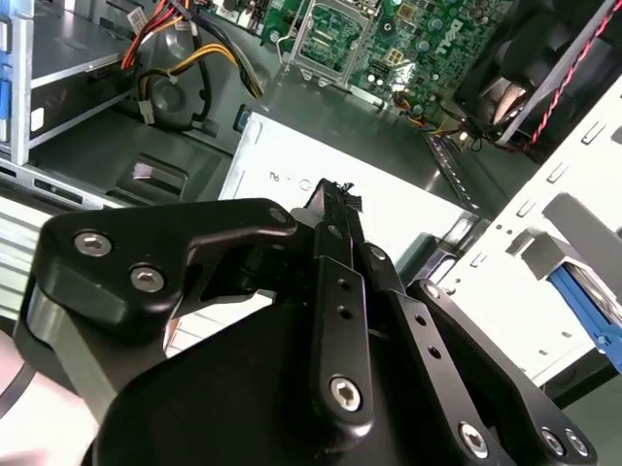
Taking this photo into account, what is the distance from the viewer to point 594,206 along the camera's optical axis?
1.220 feet

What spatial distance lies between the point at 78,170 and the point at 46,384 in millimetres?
273

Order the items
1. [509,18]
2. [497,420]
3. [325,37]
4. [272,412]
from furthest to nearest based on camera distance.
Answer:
1. [325,37]
2. [509,18]
3. [497,420]
4. [272,412]

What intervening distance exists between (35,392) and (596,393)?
2.101 m

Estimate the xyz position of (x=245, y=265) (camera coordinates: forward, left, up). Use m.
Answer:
(0.108, 0.018, -0.010)

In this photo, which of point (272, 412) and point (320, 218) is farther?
point (320, 218)

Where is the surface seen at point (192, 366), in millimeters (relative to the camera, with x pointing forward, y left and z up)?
(65, 20, -23)

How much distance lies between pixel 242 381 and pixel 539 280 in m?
0.395

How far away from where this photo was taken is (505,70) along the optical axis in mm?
213

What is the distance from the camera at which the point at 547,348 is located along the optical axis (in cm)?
49.2

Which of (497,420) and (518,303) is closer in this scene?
(497,420)

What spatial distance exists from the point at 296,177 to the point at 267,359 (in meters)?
0.146

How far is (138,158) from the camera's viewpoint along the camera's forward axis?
211mm

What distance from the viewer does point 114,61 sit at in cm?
27.2

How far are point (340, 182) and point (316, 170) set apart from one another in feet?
0.048

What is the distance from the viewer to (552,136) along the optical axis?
18.2 cm

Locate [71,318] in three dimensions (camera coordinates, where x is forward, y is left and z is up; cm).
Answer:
(6.8, 4.3, -1.6)

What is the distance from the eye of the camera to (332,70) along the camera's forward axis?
0.296 meters

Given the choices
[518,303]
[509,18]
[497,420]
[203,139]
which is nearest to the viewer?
[497,420]

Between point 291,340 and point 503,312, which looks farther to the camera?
point 503,312

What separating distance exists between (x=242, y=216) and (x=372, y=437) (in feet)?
0.205

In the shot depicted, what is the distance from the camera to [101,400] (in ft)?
0.208

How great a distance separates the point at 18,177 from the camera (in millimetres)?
209
